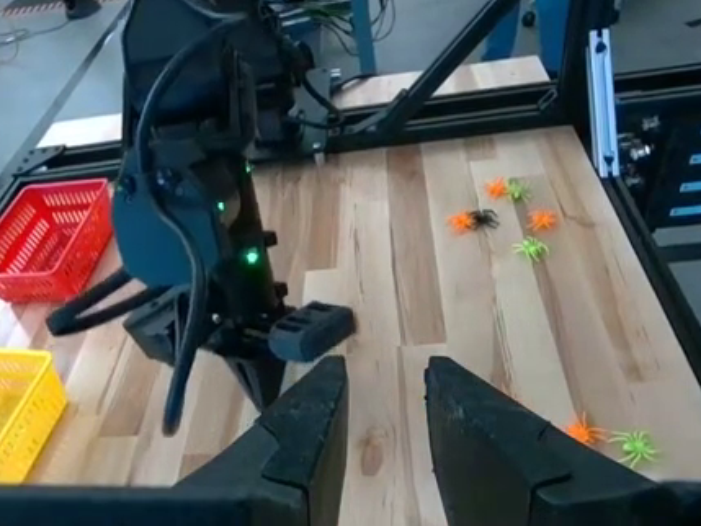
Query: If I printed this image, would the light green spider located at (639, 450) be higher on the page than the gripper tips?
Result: No.
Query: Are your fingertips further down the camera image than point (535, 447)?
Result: No.
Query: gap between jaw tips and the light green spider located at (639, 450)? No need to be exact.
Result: I estimate 34 cm.
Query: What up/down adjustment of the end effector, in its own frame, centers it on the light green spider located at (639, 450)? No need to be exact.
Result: Go 18 cm down.
